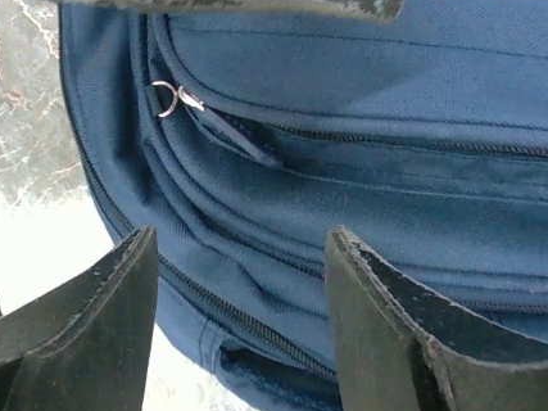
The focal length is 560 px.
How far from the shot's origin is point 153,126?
0.190 metres

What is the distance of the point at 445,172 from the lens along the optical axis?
0.175m

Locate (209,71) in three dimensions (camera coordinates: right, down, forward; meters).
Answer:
(-0.020, -0.042, 0.171)

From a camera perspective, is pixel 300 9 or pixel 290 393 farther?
pixel 290 393

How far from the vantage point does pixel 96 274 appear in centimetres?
10.6

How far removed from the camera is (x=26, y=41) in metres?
0.284

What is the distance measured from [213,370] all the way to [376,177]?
100 millimetres

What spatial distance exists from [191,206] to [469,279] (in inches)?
3.56

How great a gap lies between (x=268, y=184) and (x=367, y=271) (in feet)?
0.239

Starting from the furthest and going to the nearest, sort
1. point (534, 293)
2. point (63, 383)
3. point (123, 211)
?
1. point (123, 211)
2. point (534, 293)
3. point (63, 383)

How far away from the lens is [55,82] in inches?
11.09

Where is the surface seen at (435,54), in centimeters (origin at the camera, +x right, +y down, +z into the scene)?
(5.0, -4.7, 17.2)

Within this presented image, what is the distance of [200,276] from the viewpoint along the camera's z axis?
7.44 inches

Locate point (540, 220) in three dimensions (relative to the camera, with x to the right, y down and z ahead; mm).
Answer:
(81, 4, 172)

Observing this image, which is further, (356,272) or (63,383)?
(356,272)

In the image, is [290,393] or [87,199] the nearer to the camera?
[290,393]

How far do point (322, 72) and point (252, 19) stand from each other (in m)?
0.030

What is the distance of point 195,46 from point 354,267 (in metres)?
0.099

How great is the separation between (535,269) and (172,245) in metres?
0.112

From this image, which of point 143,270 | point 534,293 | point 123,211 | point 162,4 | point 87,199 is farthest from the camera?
point 87,199

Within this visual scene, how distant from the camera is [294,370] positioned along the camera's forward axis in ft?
0.697

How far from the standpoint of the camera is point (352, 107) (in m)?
0.163

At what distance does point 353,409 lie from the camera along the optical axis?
10.9 cm
